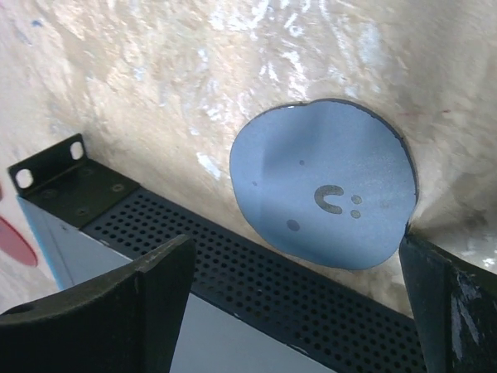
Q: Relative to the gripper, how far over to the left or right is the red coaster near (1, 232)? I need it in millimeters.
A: 308 millimeters left, approximately.
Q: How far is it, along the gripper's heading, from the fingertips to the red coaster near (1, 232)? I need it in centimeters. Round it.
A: Approx. 12 centimeters.
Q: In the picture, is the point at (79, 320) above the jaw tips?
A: No.
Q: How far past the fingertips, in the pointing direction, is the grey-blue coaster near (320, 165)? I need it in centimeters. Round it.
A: The grey-blue coaster near (320, 165): 2 centimeters.
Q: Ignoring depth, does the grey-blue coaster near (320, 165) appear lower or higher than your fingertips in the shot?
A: In the shot, the grey-blue coaster near (320, 165) appears higher than the fingertips.
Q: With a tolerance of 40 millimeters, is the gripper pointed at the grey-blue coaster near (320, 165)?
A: yes
